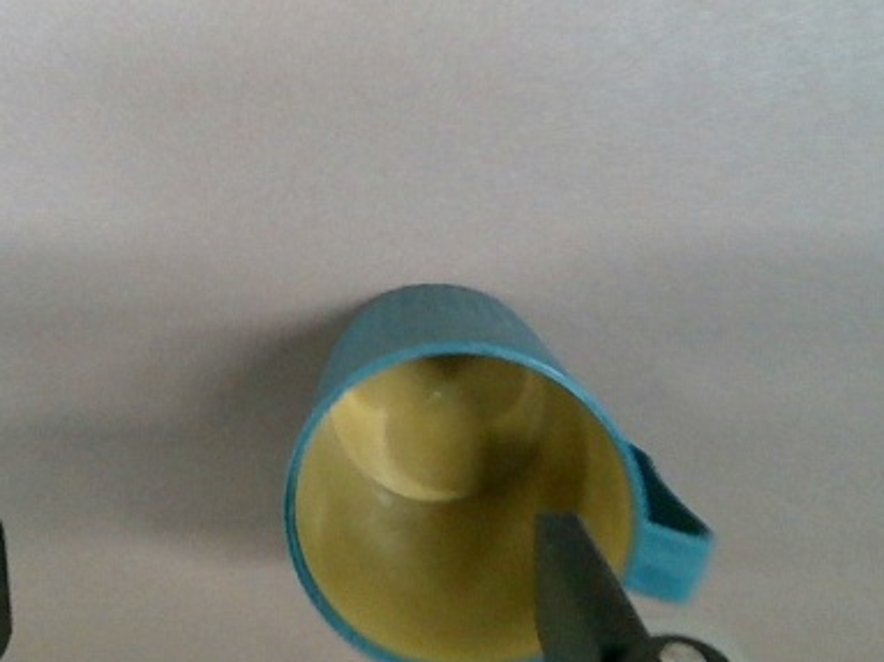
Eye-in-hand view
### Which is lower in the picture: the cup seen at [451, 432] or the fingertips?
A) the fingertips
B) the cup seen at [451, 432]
A

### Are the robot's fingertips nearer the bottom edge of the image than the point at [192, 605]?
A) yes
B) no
B

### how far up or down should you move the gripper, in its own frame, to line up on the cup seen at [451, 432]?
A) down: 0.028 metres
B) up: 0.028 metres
A

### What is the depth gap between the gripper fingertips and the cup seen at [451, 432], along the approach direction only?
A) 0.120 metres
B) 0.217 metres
A

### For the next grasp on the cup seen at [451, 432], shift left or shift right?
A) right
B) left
A

